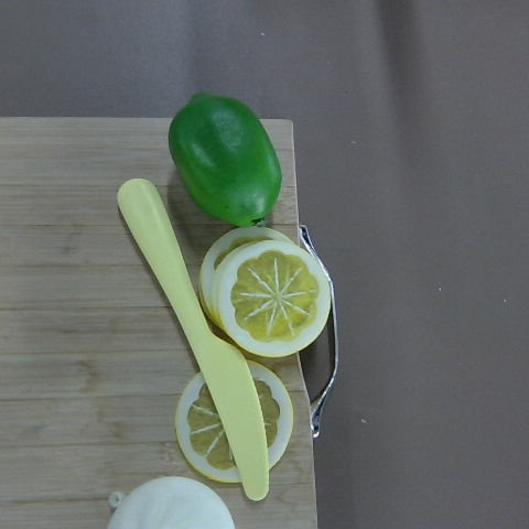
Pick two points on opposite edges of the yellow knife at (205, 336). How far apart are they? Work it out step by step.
Actual size ≈ 16.9 cm
Edge pixels: (136, 179), (268, 478)
Apparent size = sqrt((268 - 136)^2 + (478 - 179)^2) = 327 px
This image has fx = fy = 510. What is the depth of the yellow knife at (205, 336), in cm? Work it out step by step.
Distance from the camera = focal length * actual size / apparent size = 510 * 16.9 / 327 = 26.4 cm
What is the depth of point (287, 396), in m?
0.261
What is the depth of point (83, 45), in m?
0.318
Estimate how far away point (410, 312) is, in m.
0.296
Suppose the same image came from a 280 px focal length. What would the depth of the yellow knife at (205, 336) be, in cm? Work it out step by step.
Distance from the camera = focal length * actual size / apparent size = 280 * 16.9 / 327 = 14.5 cm
